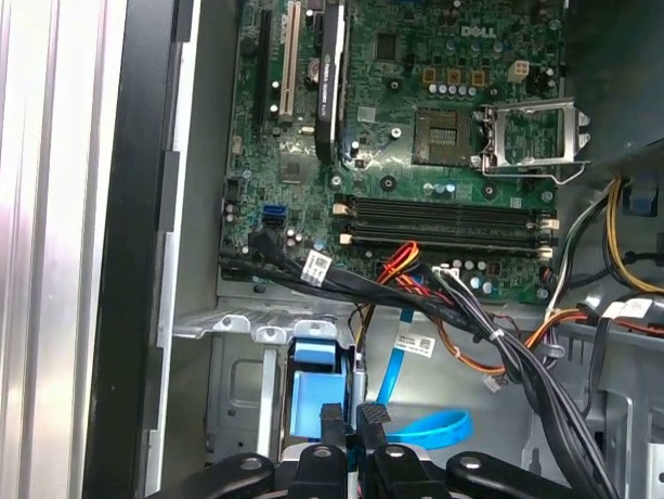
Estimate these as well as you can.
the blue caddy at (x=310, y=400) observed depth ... 17.4 cm
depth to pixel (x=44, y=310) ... 33.2 cm
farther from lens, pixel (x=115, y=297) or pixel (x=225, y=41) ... Pixel (x=225, y=41)
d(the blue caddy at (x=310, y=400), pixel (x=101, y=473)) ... 8.2 cm
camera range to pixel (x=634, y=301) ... 23.9 cm
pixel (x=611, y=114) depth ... 27.6 cm
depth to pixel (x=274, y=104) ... 32.0 cm
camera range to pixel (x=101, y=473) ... 15.4 cm
